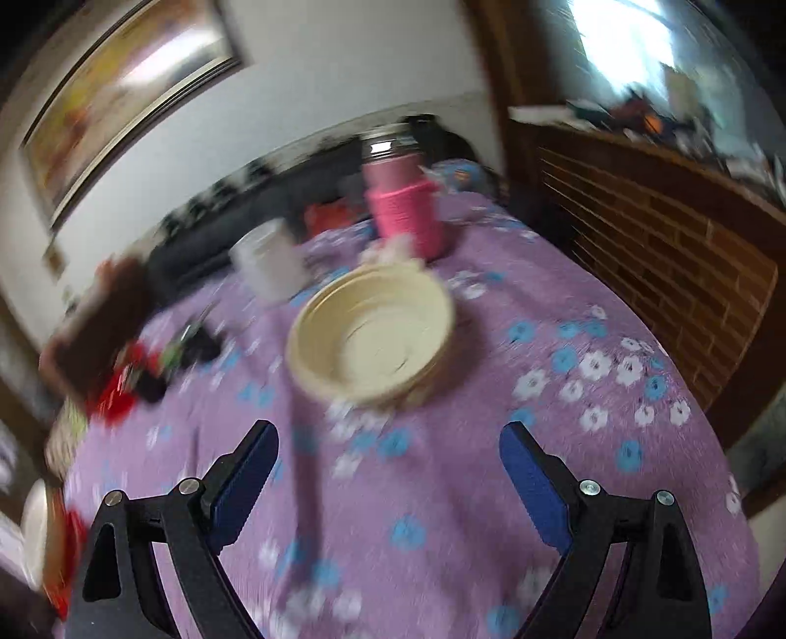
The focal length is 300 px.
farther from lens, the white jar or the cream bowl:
the white jar
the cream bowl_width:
0.14 m
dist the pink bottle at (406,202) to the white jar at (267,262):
0.20 m
